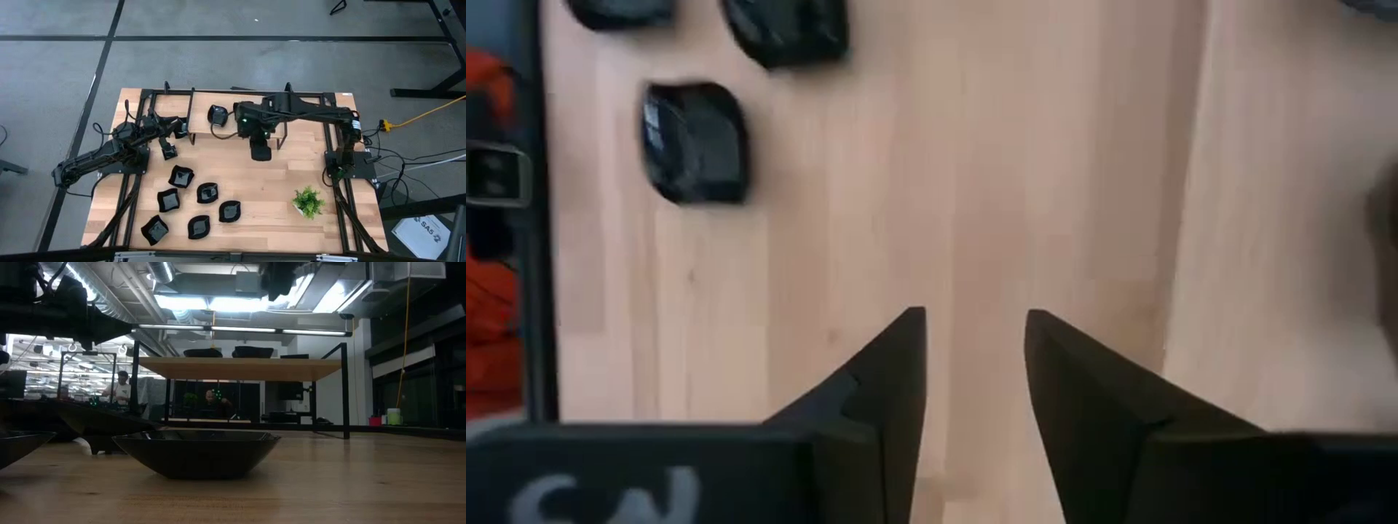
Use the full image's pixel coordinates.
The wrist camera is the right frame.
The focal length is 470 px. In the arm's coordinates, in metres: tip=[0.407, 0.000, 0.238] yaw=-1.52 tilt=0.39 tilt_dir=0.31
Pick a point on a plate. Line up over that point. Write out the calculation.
Plate: at (695, 140)
Where the gripper would land: (981, 290)
Error right in the image: about -0.199 m
Error up in the image: about 0.106 m
Image right, in the arm's axes = (cos(yaw), sin(yaw)) = (cos(-1.52), sin(-1.52)) = (0.051, -0.999)
Image up, in the arm's axes = (-sin(yaw), cos(yaw)) = (0.999, 0.051)
Move = error right * image right + error up * image up = -0.199 * (0.051, -0.999) + 0.106 * (0.999, 0.051) = (0.096, 0.204) m
New position = tip + move = (0.407, 0.000) + (0.096, 0.204) = (0.503, 0.204) m
Length of the move = sqrt(0.096^2 + 0.204^2) = 0.225 m
Lined up already (within 0.02 m)? 0.225 >= 0.02, so no
